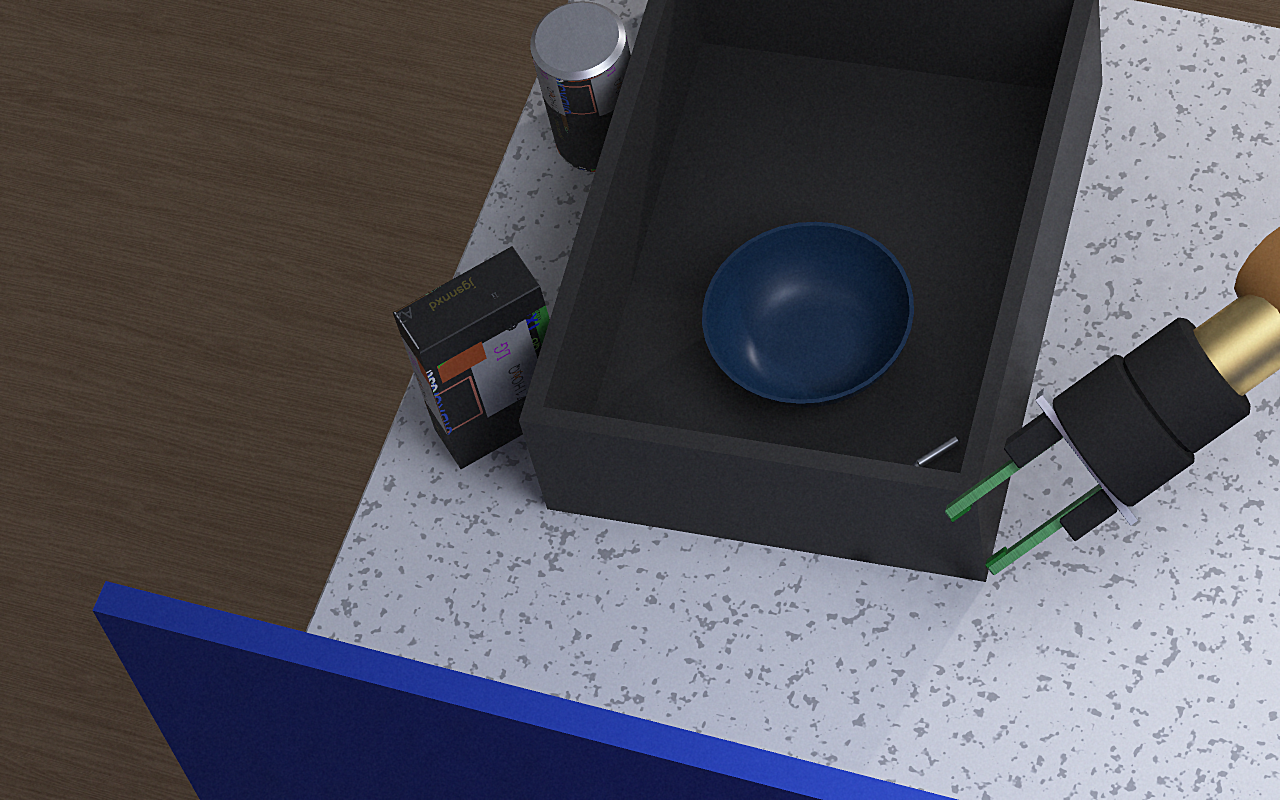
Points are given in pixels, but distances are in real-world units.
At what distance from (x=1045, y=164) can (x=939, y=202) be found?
14.9 cm

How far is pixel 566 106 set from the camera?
2.563m

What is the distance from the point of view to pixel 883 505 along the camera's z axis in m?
2.374

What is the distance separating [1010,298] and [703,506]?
0.242 meters

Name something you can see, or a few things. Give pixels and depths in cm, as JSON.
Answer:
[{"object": "box", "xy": [476, 353], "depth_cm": 242.8}, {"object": "bowl", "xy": [808, 314], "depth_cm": 254.4}]

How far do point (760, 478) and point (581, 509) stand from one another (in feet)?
0.519

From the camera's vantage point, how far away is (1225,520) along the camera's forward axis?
2432 mm

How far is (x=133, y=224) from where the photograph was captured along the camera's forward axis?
3.639 metres

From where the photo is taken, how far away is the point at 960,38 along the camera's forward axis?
258.9cm

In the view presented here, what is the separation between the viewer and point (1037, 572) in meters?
2.430

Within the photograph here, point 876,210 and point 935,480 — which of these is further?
point 876,210

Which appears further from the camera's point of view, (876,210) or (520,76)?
(520,76)

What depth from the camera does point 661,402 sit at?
8.298ft

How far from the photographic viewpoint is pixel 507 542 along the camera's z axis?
2.494 m

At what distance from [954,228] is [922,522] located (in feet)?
0.898

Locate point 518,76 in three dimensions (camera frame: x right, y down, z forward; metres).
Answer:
(-0.120, -0.318, 3.667)

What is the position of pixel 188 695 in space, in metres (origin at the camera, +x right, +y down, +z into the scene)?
(-0.271, 0.177, 2.233)

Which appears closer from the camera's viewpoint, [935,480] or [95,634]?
[935,480]
